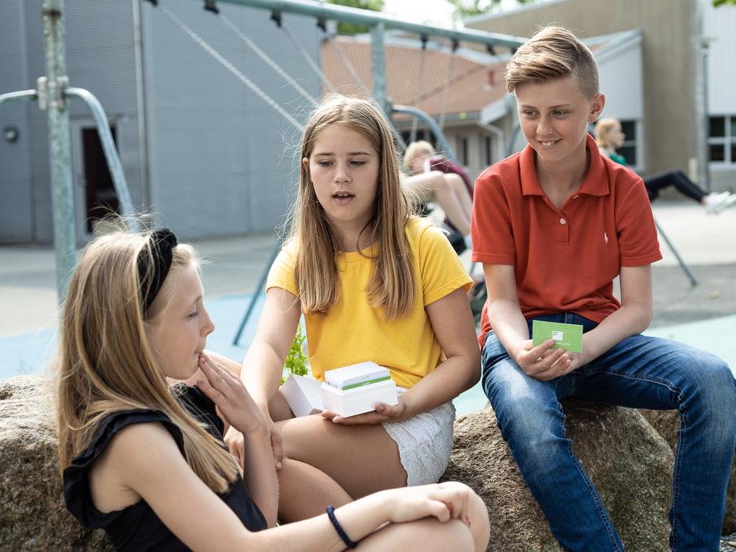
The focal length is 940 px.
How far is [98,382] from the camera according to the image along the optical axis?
183cm

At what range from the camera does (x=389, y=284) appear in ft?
8.48

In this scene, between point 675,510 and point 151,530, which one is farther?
point 675,510

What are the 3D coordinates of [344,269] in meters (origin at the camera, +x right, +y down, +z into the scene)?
(-0.07, -0.02, 2.70)

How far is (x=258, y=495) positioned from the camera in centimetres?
206

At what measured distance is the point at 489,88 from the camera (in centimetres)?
2422

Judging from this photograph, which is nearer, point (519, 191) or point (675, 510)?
point (675, 510)

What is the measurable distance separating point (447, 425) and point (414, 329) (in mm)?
283

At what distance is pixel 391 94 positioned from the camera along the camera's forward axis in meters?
24.4

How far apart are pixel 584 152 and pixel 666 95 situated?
84.0ft

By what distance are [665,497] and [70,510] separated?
71.3 inches

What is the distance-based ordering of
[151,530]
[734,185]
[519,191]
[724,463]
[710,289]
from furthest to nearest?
[734,185], [710,289], [519,191], [724,463], [151,530]

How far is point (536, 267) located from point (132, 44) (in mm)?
14303

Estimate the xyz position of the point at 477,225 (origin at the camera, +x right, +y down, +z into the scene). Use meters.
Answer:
(0.34, -0.16, 2.93)

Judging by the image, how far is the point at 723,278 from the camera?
9.24m

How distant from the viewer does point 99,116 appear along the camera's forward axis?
18.3 feet

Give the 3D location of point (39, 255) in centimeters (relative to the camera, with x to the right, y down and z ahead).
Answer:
(-494, -30, 1419)

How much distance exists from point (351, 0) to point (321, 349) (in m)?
41.9

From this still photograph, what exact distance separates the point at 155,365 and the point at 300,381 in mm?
719

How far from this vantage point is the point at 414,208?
297cm

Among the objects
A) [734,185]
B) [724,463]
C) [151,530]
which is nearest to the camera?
[151,530]

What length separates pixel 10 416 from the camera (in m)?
2.36

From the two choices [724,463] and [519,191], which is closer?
[724,463]
